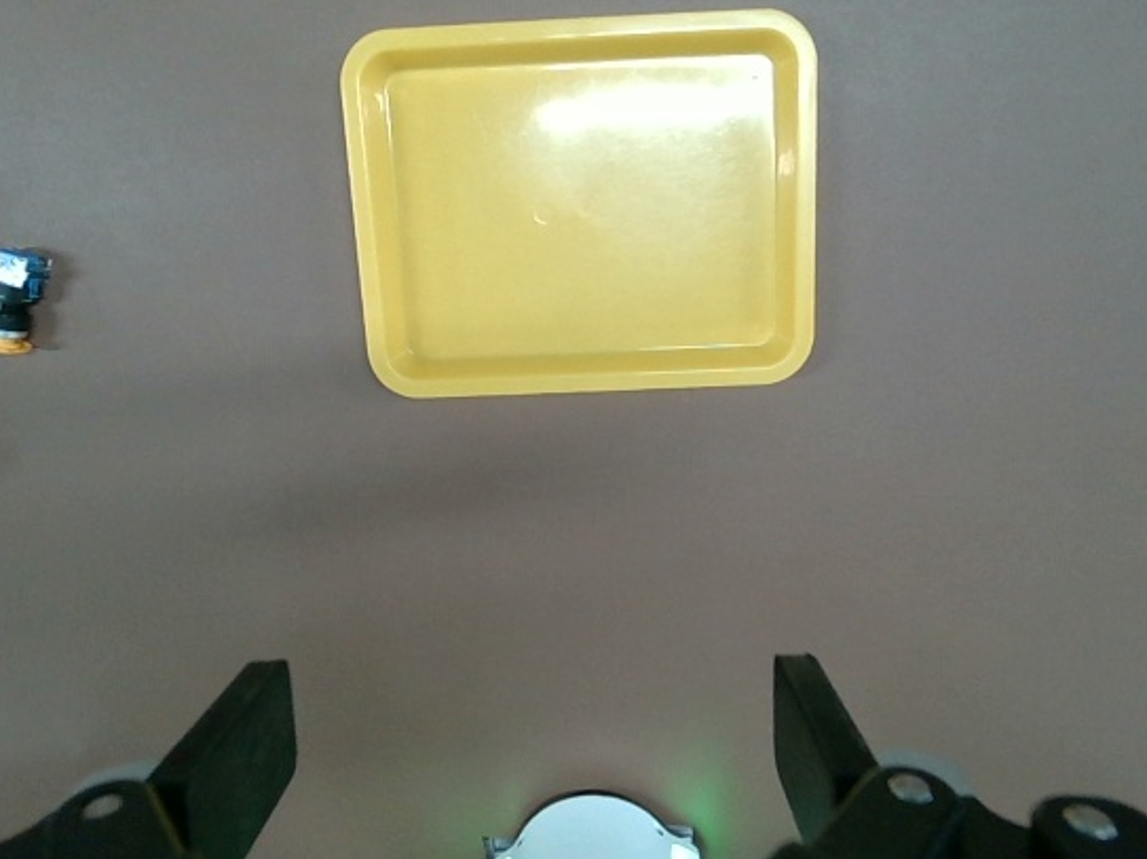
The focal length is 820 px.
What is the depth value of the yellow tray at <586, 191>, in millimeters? I'd estimate 609 millimeters.
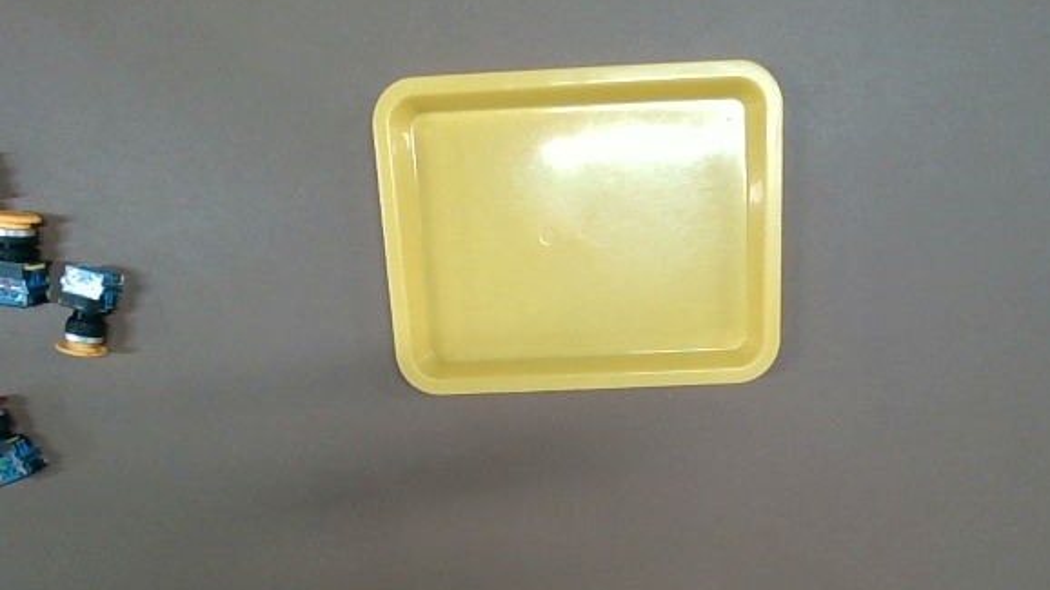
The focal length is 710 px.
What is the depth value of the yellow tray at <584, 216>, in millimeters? I'd estimate 609 millimeters.
